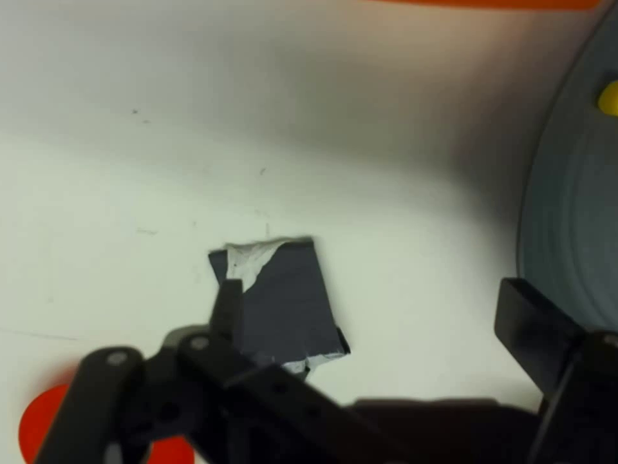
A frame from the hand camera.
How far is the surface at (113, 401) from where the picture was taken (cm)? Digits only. 9.1
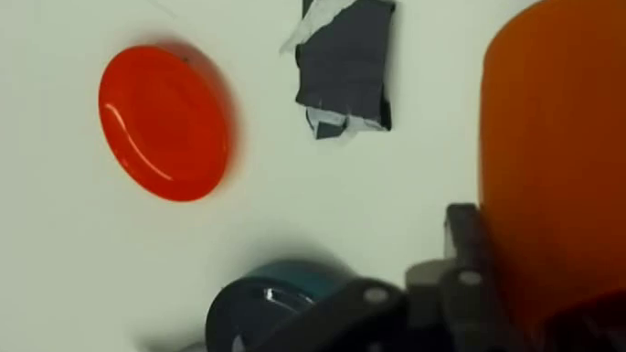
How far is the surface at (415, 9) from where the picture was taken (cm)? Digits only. 30.3
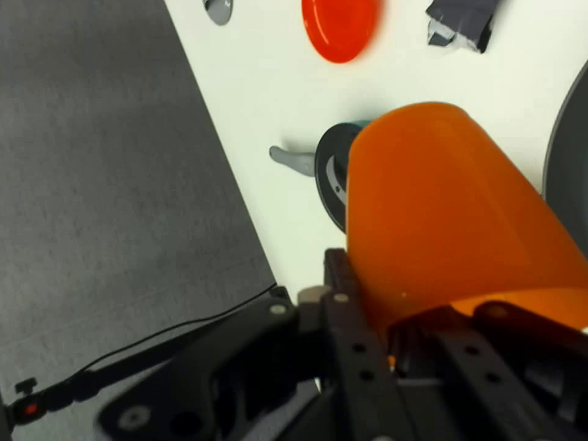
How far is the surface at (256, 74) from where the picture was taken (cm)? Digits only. 54.5
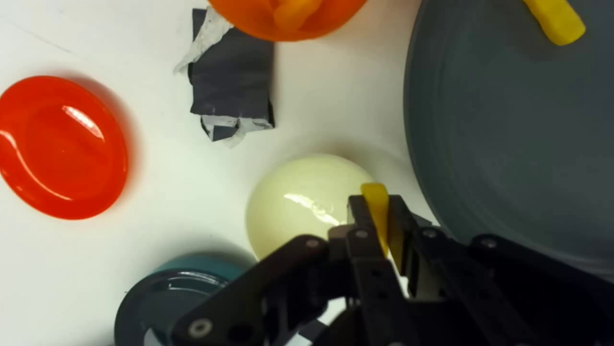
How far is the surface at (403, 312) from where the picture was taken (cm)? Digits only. 8.1
